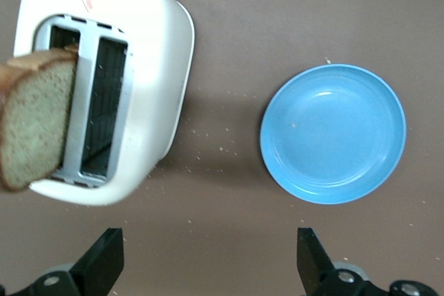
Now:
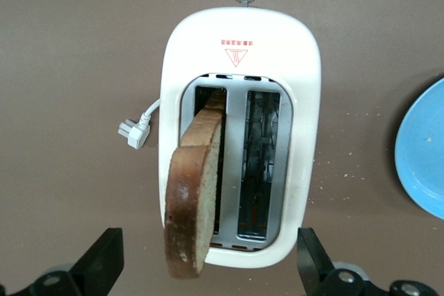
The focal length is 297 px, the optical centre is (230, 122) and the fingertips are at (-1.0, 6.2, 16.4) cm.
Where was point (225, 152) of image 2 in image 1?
[75, 92]
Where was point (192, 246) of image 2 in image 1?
out of view
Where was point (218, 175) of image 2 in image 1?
[67, 113]
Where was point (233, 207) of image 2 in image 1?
[77, 145]
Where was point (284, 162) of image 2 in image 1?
[126, 107]
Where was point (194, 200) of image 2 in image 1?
out of view
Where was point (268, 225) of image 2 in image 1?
[108, 165]
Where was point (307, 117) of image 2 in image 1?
[152, 70]
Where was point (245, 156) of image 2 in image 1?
[96, 100]
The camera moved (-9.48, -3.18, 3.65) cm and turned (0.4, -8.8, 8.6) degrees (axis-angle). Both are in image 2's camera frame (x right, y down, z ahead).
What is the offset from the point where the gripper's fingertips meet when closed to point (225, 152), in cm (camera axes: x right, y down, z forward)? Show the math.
Match in image 1: (75, 92)
Lens distortion: small
Without the rotation = (75, 92) rotated by (-0.4, 8.8, -8.6) degrees = (127, 115)
Parallax in x = 127 - 225 = -98 px
Pixels from centre = 127 - 230 = -103 px
Depth = (focal length * move right - pixels from centre * move ahead) / parallax = (297 * (-9.48) - (-103) * 3.65) / (-98) = (-2815.56 - (-375.95)) / (-98) = -2439.61 / (-98) = 24.9 cm
Right of the camera = (x - centre x) * depth / focal length = (225 - 230) * 24.9 / 297 = -0.4 cm
Down from the camera = (y - centre y) * depth / focal length = (152 - 122) * 24.9 / 297 = 2.5 cm
Offset = (right, down, depth) - fingertips = (-0.4, 2.5, 24.9) - (-1.0, 6.2, 16.4) = (0.6, -3.7, 8.5) cm
Between the fingers? no
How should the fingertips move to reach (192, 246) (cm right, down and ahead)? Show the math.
Match in image 1: out of view, so can't triangulate
Estimated depth: about 17.5 cm
Right of the camera = (x - centre x) * depth / focal length = (192 - 230) * 17.5 / 297 = -2.2 cm
Down from the camera = (y - centre y) * depth / focal length = (246 - 122) * 17.5 / 297 = 7.3 cm
Offset = (right, down, depth) - fingertips = (-2.2, 7.3, 17.5) - (-1.0, 6.2, 16.4) = (-1.2, 1.1, 1.1) cm
Between the fingers? maybe
